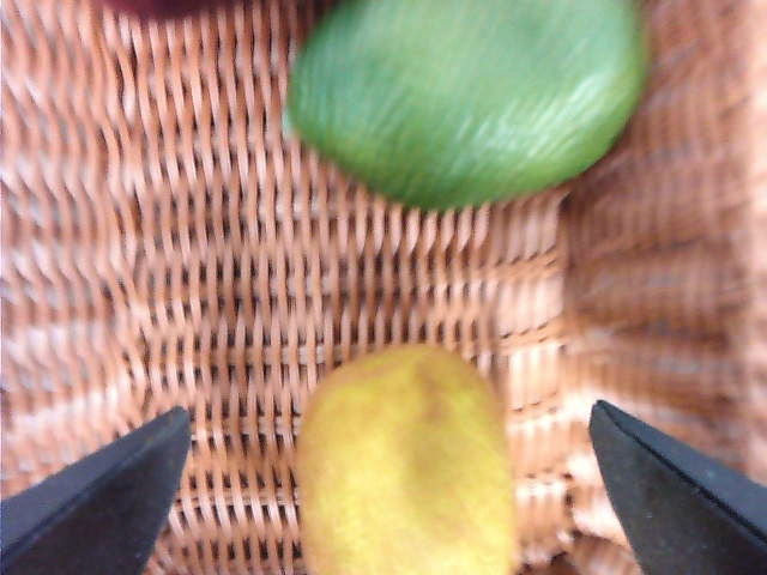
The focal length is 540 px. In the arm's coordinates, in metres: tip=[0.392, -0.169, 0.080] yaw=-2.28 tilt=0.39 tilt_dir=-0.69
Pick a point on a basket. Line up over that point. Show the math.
Basket: pixel (198, 266)
Spot straight below the gripper: (397, 419)
Gap right in the image ≈ -0.061 m
Gap up in the image ≈ 0.039 m
Image right, in the arm's axes = (cos(yaw), sin(yaw)) = (cos(-2.28), sin(-2.28)) = (-0.651, -0.759)
Image up, in the arm's axes = (-sin(yaw), cos(yaw)) = (0.759, -0.651)
Move = gap right × image right + gap up × image up = -0.061 × (-0.651, -0.759) + 0.039 × (0.759, -0.651) = (0.069, 0.021) m
Goal = tip + move = (0.392, -0.169) + (0.069, 0.021) = (0.461, -0.148) m
Length of the move = √(0.069² + 0.021²) = 0.072 m
Already lined up (within 0.02 m)? 0.072 ≥ 0.02, so no
